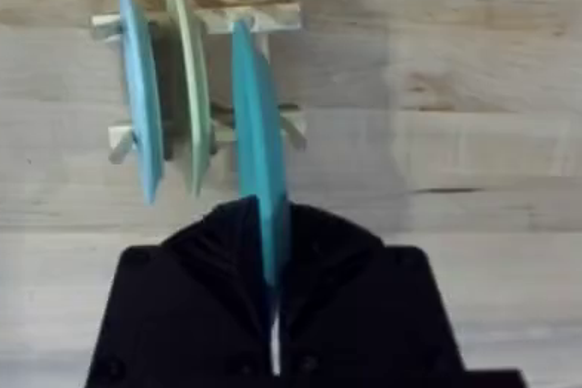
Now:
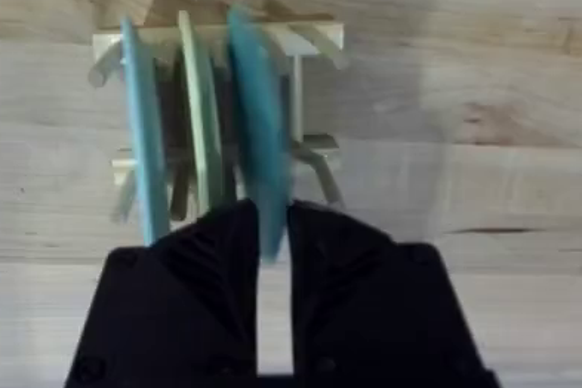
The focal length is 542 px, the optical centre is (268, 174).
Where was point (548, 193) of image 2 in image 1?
[489, 153]
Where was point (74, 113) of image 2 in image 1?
[76, 89]
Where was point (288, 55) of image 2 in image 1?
[257, 33]
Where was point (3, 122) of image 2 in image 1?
[15, 99]
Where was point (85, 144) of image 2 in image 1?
[85, 117]
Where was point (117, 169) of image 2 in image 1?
[113, 135]
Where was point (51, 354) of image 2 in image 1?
[51, 324]
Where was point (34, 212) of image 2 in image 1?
[39, 182]
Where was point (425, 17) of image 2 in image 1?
[368, 0]
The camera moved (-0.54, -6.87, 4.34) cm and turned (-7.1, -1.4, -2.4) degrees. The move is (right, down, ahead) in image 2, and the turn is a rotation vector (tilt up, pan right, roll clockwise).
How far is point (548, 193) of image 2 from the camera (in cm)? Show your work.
In image 1: (489, 153)
Lens distortion: small
Without the rotation = (489, 153) rotated by (7.1, 1.4, 2.4) degrees = (509, 94)
Parallax in y = 94 - 193 = -99 px
Pixels from centre = 94 - 174 = -80 px
Depth = (focal length · move down - pixels from centre · move ahead) / parallax = (542 · (-6.87) - (-80) · 4.34) / (-99) = (-3723.54 - (-347.2)) / (-99) = -3376.34 / (-99) = 34.1 cm
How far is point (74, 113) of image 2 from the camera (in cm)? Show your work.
In image 1: (76, 89)
Lens distortion: small
Without the rotation = (76, 89) rotated by (7.1, 1.4, 2.4) degrees = (91, 12)
Parallax in y = 12 - 113 = -101 px
Pixels from centre = 12 - 174 = -162 px
Depth = (focal length · move down - pixels from centre · move ahead) / parallax = (542 · (-6.87) - (-162) · 4.34) / (-101) = (-3723.54 - (-703.08)) / (-101) = -3020.46 / (-101) = 29.9 cm
